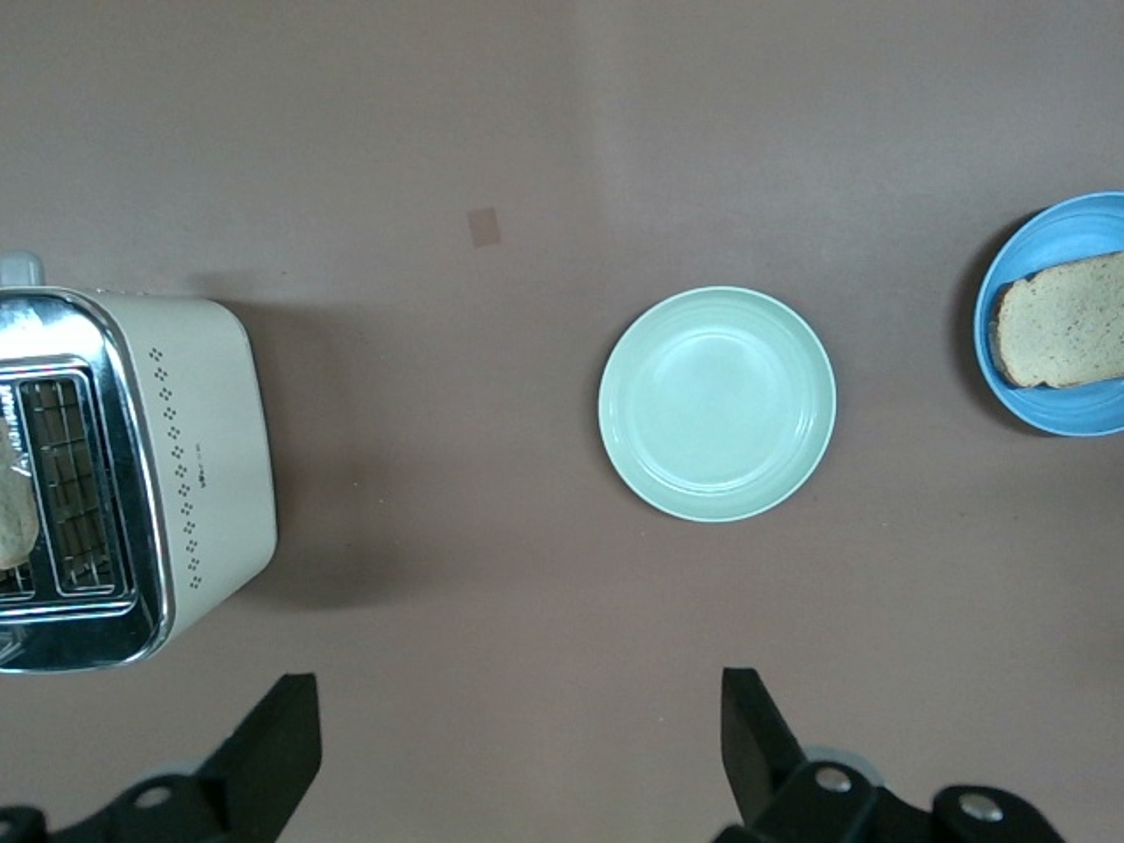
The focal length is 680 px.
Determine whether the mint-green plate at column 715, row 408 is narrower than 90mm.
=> nope
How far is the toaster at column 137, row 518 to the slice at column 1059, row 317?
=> 706mm
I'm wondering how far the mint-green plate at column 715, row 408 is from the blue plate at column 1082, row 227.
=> 336mm
